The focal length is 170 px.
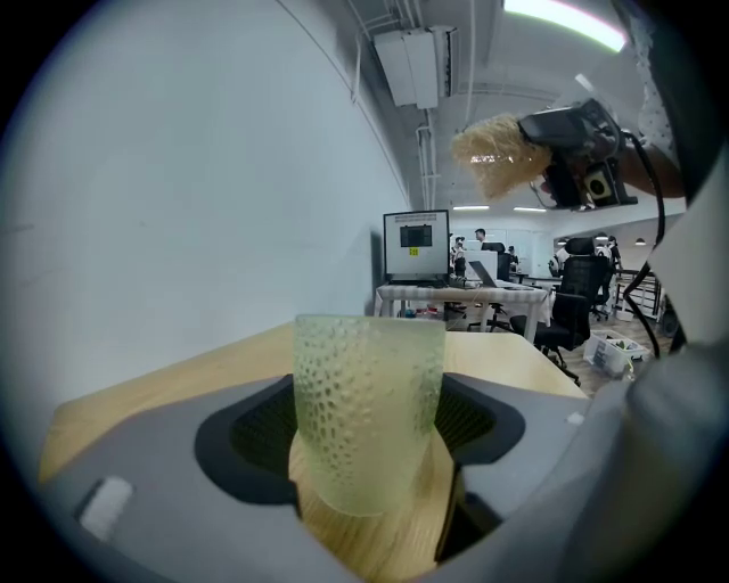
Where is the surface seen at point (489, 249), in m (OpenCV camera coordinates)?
(1.706, -0.546, 2.001)

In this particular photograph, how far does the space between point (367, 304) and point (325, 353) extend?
1034 mm

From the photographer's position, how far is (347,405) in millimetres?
78

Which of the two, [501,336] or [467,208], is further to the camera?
[467,208]

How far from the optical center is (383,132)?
1471mm

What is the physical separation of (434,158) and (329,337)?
127.15 inches

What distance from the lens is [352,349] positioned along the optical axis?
3.15 inches

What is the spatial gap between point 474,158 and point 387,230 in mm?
1010

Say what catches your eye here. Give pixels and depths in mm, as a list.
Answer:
- cup (367, 386): 78 mm

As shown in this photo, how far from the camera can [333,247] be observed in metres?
0.72

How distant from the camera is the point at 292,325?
468 millimetres

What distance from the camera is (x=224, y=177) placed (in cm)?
27.9

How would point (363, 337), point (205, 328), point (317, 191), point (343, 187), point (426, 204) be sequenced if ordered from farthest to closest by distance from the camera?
point (426, 204)
point (343, 187)
point (317, 191)
point (205, 328)
point (363, 337)

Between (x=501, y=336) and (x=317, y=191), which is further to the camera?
(x=317, y=191)

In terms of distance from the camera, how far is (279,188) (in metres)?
0.43

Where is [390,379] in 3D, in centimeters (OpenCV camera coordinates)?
(1.3, 4.4, 7.9)

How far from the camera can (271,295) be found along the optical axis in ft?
1.43

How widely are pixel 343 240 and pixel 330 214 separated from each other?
146 mm
